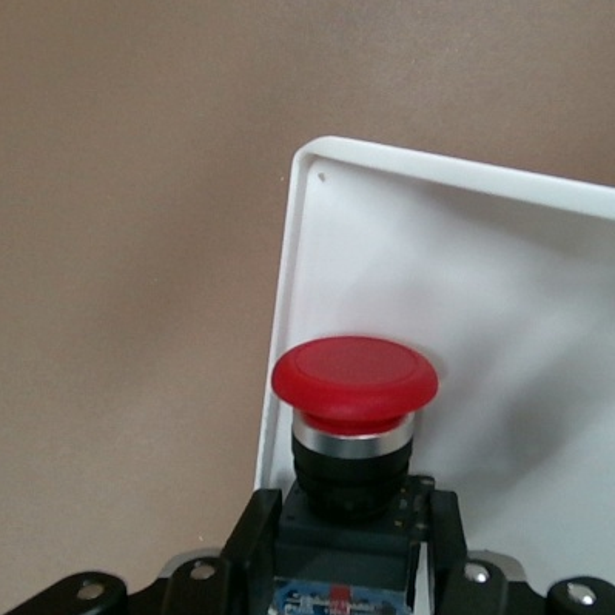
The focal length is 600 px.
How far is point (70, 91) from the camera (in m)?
0.290
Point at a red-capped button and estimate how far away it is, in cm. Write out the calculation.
Location: (353, 386)
Endpoints: (273, 386), (436, 386)
Span in pixels = 436 - 273 = 163 px
Actual span ≈ 3.7 cm
Distance from the camera = focal length * actual span / span in pixels = 600 * 3.7 / 163 = 13.6 cm
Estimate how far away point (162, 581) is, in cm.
12.1
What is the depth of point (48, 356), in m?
0.331
